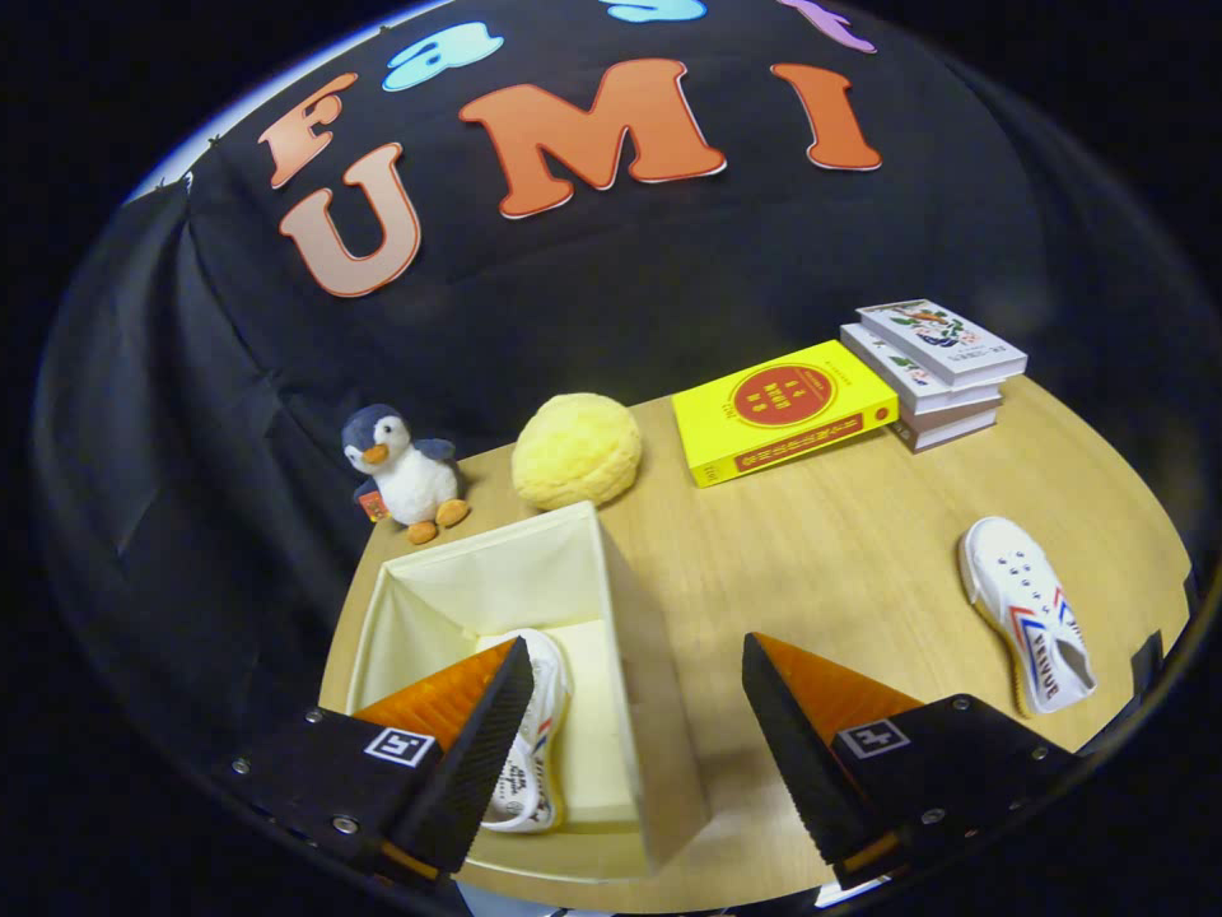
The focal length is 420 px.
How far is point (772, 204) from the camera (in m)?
0.50
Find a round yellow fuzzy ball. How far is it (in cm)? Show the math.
Pixel: (577, 448)
Edges: (510, 456), (642, 444)
Apparent size = sqrt((642 - 510)**2 + (456 - 444)**2) = 133 px
Actual size ~ 15.8 cm
Distance = focal length * actual size / apparent size = 420 * 15.8 / 133 = 49.9 cm
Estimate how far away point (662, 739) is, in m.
0.19
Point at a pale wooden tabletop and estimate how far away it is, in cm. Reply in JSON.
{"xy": [861, 548], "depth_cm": 35.8}
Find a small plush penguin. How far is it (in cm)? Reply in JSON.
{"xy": [402, 471], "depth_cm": 53.3}
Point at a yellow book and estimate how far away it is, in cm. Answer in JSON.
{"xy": [782, 410], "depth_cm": 47.2}
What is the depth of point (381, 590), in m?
0.28
